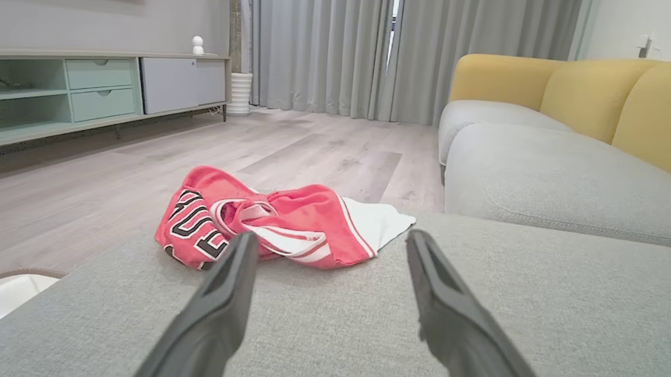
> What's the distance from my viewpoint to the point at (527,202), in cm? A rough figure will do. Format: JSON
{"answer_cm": 71}
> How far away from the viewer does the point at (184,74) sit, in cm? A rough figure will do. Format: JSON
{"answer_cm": 251}
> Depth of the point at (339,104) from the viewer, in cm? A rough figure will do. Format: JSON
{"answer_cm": 394}
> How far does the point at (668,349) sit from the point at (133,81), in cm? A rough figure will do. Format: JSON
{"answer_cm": 241}
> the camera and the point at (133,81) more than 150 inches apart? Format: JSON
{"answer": false}
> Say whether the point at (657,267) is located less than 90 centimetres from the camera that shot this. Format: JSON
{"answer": true}
